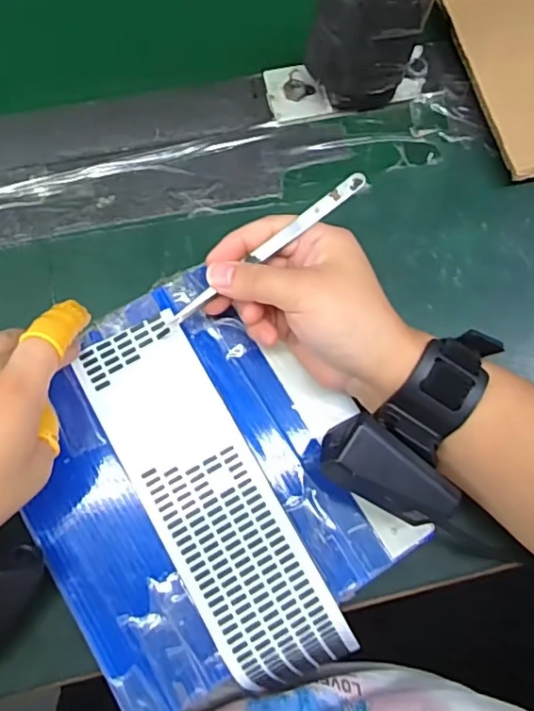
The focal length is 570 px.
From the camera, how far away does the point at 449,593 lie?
0.500 meters

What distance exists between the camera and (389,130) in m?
0.382

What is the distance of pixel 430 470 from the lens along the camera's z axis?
0.282m

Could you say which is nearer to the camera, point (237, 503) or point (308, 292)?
point (308, 292)

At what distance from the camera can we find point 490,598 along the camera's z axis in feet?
1.621

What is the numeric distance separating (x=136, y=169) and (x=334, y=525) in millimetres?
252

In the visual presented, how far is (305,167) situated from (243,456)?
19.1cm

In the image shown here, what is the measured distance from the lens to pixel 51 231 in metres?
0.354

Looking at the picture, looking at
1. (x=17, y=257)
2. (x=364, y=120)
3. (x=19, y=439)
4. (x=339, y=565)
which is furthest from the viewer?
(x=364, y=120)

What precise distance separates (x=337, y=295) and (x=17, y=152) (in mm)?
235

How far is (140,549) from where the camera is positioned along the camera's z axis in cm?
31.0

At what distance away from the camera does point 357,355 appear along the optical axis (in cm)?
28.3

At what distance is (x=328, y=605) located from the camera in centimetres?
30.6

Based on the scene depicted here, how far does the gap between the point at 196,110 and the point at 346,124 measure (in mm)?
101

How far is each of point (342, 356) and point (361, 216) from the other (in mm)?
125

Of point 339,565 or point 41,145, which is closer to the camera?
point 339,565

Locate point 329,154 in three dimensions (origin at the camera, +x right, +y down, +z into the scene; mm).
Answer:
(42, -133, 376)

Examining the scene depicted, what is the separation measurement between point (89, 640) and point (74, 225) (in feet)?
0.789

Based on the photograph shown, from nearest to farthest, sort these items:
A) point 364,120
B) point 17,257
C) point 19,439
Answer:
point 19,439
point 17,257
point 364,120

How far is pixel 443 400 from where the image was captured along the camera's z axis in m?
0.279

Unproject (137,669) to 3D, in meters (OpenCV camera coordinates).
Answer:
(-0.068, 0.165, 0.298)

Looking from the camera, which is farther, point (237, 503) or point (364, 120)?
point (364, 120)

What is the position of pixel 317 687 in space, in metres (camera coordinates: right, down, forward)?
(0.029, 0.188, 0.322)
